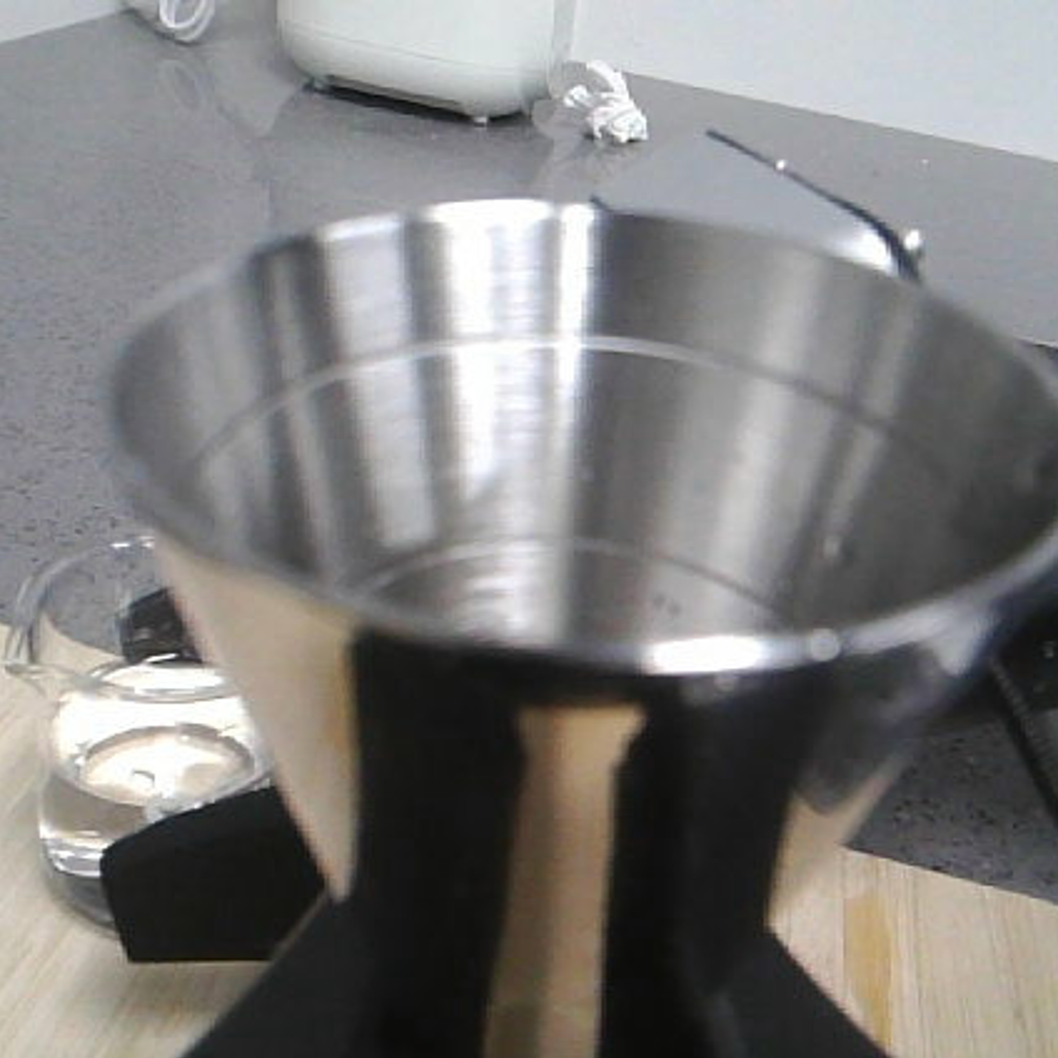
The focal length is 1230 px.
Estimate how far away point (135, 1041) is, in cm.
20.9
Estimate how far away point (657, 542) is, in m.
0.11
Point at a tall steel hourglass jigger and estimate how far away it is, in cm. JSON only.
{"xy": [592, 535], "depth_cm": 11.5}
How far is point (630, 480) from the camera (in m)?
0.11
